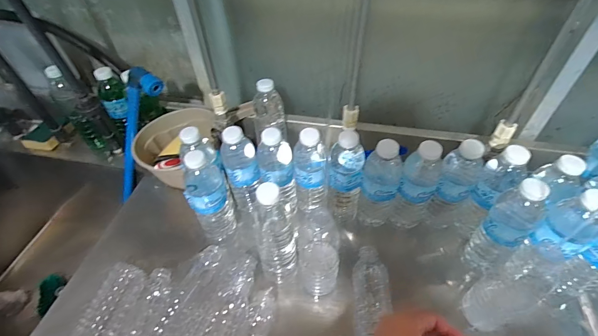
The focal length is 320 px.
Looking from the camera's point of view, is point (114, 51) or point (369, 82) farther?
point (114, 51)

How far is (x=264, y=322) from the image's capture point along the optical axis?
1.634ft

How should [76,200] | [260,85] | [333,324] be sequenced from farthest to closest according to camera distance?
1. [76,200]
2. [260,85]
3. [333,324]

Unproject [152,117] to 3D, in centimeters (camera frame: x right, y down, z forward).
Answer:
(-32.5, -11.2, 70.4)

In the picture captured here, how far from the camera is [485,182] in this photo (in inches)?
19.69

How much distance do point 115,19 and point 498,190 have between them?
887mm

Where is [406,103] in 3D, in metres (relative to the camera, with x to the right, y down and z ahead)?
(0.232, -0.140, 0.685)

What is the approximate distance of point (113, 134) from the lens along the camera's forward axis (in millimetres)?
757

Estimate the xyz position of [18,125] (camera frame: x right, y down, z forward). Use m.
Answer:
(-0.757, -0.115, 0.853)

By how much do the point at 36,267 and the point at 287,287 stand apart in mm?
867

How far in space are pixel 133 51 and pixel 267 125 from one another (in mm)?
448

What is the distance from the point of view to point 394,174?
511 mm

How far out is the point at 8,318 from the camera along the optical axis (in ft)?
2.935

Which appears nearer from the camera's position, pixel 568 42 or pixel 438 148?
pixel 438 148

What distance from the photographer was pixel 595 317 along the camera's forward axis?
494mm

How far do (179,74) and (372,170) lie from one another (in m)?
0.596

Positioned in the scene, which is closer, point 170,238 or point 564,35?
point 564,35

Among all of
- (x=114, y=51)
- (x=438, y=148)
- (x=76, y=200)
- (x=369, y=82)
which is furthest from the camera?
(x=76, y=200)

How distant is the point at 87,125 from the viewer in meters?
0.734

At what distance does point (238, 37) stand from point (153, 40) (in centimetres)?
22.0

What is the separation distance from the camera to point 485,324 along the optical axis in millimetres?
486

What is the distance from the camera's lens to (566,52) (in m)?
0.533

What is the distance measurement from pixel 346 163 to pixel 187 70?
507 mm
